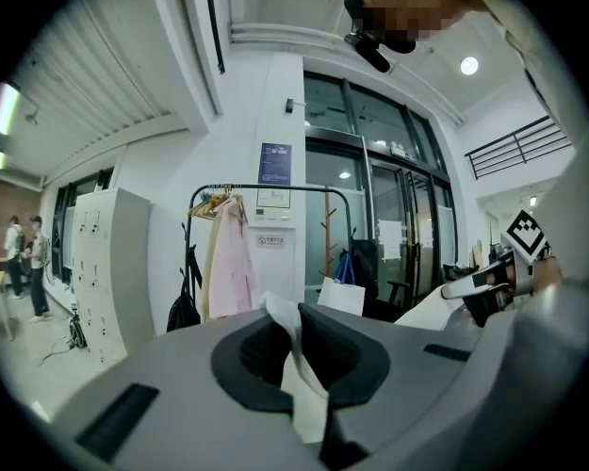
(1) Not the pixel distance, the real one: how far is pixel (289, 285) from the clothes rack seen at (268, 186)?
Solution: 2.8 ft
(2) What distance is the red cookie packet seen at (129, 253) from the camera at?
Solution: No red cookie packet in view, so I can't say.
(3) Find the white bag and give the pixel.
Solution: (341, 297)
